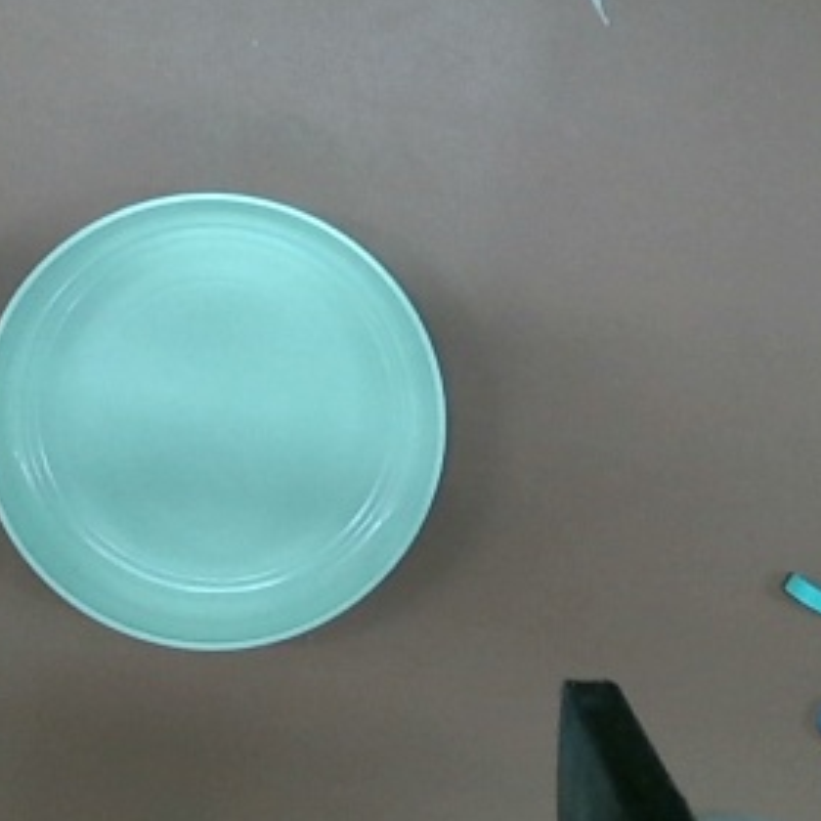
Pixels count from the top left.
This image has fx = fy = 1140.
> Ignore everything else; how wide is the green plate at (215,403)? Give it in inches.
Around 8 in, I'd say.
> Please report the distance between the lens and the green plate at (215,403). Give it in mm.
I'd say 501 mm.
